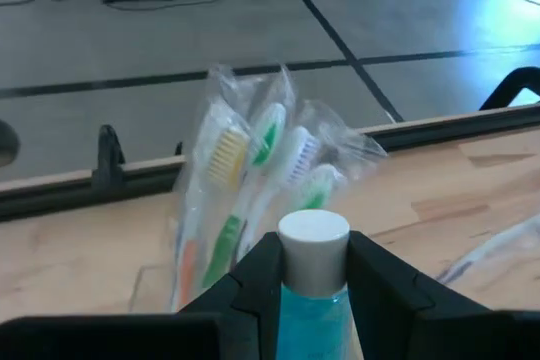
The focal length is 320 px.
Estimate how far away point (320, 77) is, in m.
2.047
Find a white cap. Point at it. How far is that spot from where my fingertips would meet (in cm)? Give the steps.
Where the fingertips would meet: at (315, 239), depth ≈ 11.0 cm
White cap: at (313, 229), depth ≈ 9.8 cm
Forward = object depth − fingertip depth = 9.8 − 11.0 = -1.2 cm
Right of the fingertips ≈ -0.2 cm
Down from the fingertips ≈ -0.5 cm
Distance = √(forward² + right² + down²) = √((-1.2)² + (-0.2)² + (-0.5)²) = 1.3 cm
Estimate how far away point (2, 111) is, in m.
1.555
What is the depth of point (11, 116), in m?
1.543
